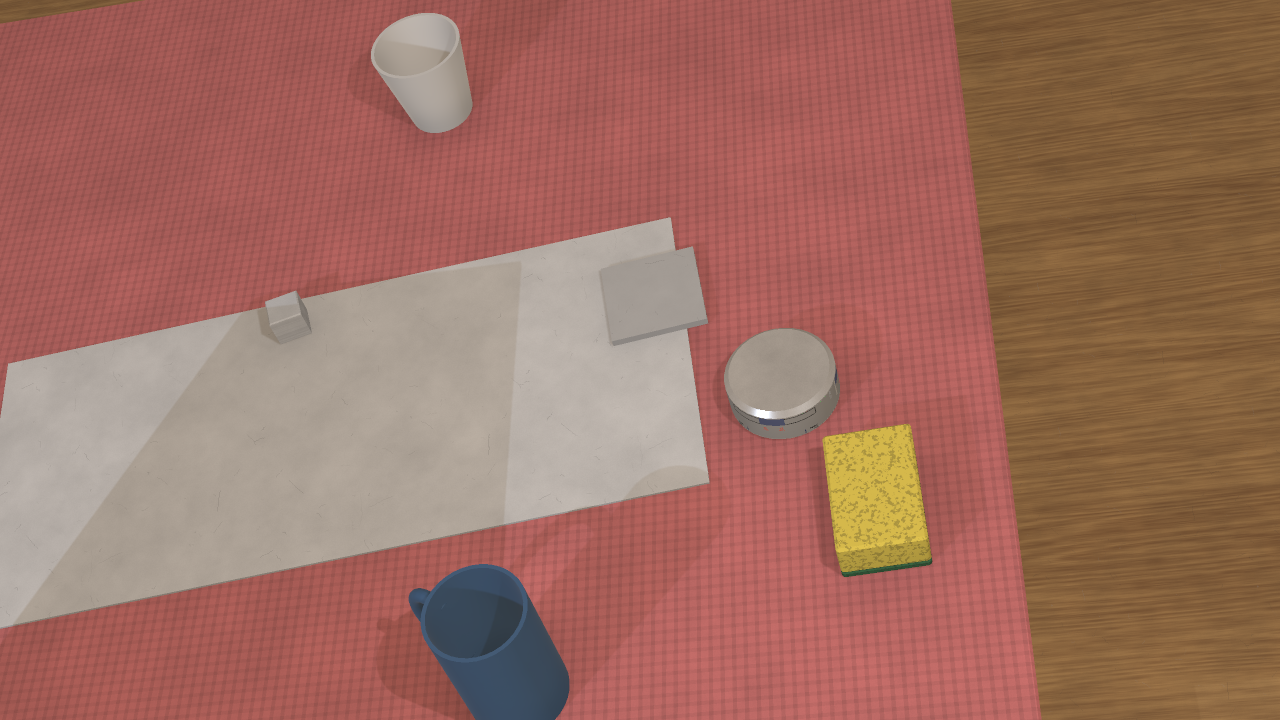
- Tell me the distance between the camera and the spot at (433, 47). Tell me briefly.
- Its depth is about 5.5 feet.
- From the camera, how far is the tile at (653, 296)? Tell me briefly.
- Roughly 4.9 feet from the viewpoint.
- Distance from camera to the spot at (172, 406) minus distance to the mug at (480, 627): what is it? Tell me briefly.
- About 0.8 feet further away.
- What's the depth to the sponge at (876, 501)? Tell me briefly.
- Close to 4.3 feet.
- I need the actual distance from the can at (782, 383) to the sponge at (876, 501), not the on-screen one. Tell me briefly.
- That's roughly 0.4 feet.
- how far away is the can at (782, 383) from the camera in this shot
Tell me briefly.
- About 4.6 feet.
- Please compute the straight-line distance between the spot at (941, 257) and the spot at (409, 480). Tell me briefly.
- roughly 1.5 feet
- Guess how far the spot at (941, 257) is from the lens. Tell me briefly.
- 4.8 feet.
